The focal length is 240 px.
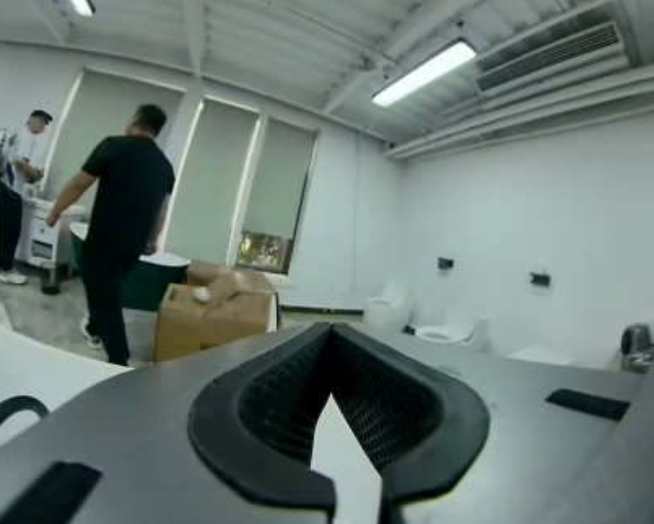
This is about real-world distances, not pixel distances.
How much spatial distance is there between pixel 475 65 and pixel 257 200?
2878 millimetres

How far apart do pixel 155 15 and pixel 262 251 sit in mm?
2995

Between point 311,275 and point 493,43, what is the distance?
3250 millimetres

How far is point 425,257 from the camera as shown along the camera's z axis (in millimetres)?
3173

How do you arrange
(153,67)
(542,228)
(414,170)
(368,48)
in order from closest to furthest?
1. (368,48)
2. (542,228)
3. (153,67)
4. (414,170)

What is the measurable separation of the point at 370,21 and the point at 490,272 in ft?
8.64

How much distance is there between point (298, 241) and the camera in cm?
323.1

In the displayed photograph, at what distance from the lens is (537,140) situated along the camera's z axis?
179.4 cm

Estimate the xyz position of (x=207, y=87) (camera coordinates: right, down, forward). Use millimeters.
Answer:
(-1551, -2153, 2403)

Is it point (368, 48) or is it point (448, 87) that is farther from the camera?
point (448, 87)

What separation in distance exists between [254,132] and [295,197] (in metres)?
1.03

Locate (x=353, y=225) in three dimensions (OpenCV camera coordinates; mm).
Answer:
(388, -518, 3487)

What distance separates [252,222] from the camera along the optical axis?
10.062 feet

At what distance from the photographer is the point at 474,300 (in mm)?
2470

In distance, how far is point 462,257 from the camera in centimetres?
264.6

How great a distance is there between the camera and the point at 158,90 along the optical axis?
86.91 inches

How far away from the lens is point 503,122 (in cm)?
181.0

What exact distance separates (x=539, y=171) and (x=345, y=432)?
8.588 ft

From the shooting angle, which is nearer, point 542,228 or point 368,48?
point 368,48

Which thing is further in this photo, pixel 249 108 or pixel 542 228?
pixel 249 108

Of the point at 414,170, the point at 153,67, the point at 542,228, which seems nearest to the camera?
the point at 542,228

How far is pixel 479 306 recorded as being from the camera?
2.42 meters

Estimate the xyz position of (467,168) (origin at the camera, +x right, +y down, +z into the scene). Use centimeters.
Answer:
(173.5, -107.3, 260.4)
